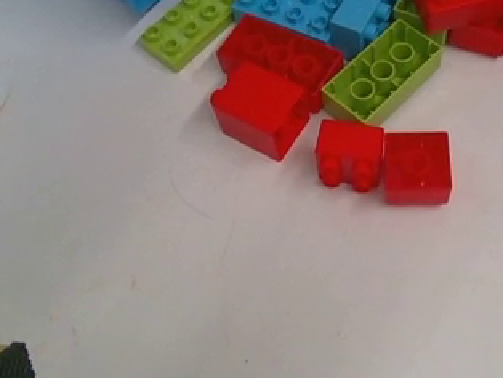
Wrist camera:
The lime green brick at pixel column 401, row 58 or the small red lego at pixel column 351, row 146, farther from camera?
The lime green brick.

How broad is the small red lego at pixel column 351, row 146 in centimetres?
3.2cm.

